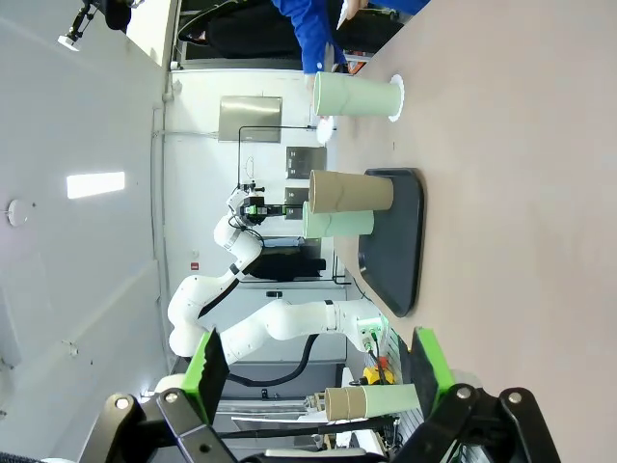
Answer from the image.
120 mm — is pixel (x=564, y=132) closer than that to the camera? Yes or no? no
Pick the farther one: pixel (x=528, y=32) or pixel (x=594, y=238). pixel (x=528, y=32)
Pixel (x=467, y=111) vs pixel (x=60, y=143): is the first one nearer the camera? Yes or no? yes
